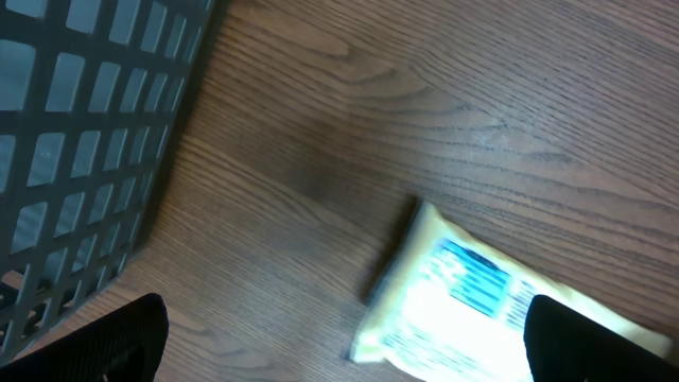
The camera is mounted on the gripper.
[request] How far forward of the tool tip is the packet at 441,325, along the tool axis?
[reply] 0.143 meters
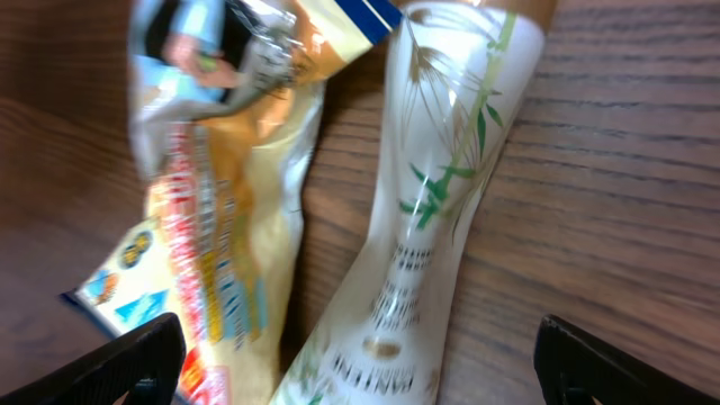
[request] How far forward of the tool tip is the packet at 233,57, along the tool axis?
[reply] 0.040 meters
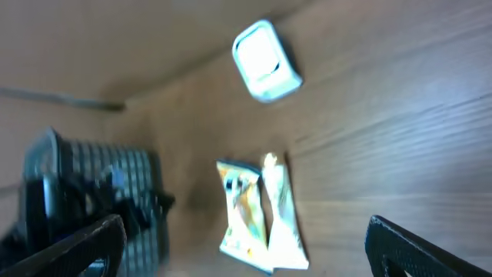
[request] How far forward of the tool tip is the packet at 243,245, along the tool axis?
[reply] 0.293 meters
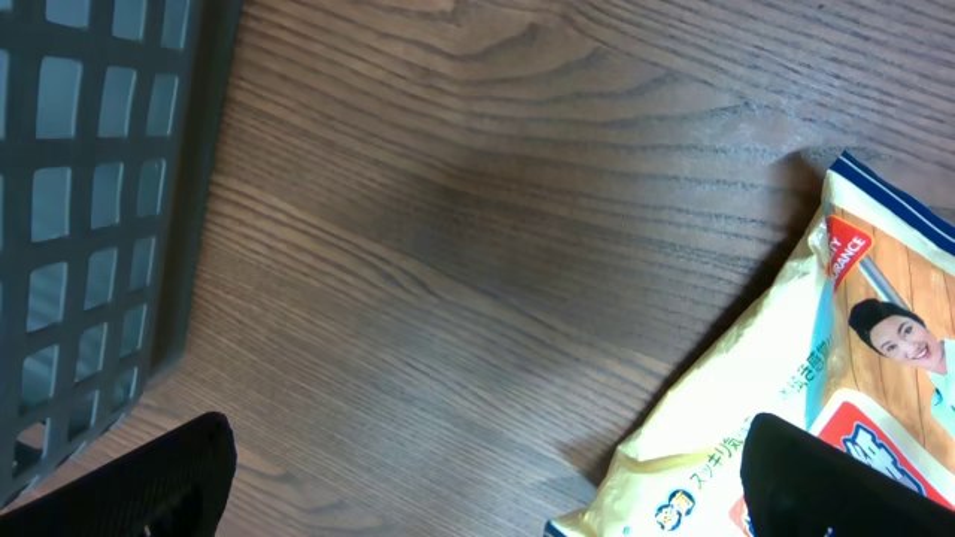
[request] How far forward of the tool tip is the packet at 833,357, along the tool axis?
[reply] 0.083 meters
